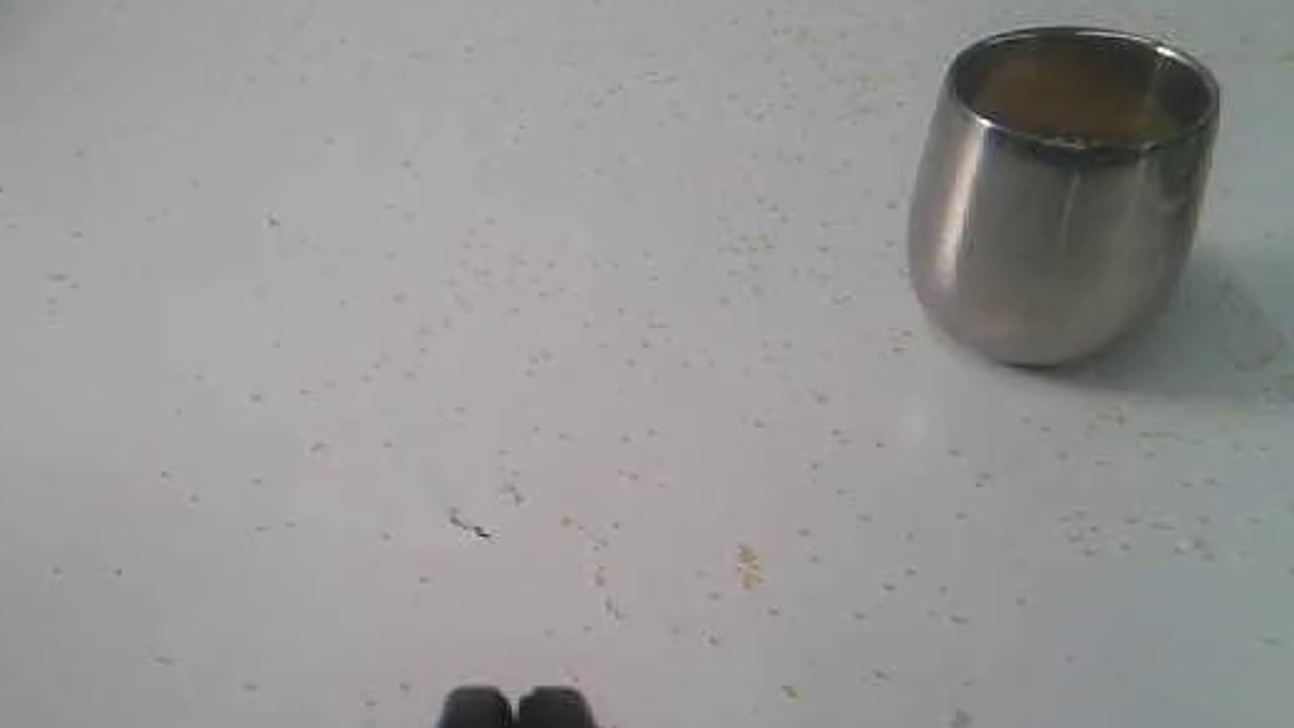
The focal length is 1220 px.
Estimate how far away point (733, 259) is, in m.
0.41
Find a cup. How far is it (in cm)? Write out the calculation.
Location: (1059, 190)
Edge pixels: (1016, 364), (1099, 29)
Size in the image = sqrt((1099 - 1016)^2 + (364 - 29)^2) = 345 px
Physical size ≈ 9.4 cm
Distance = focal length * physical size / size in the image = 1220 * 9.4 / 345 = 33.2 cm
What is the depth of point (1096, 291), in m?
0.32
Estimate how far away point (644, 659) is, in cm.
29.3
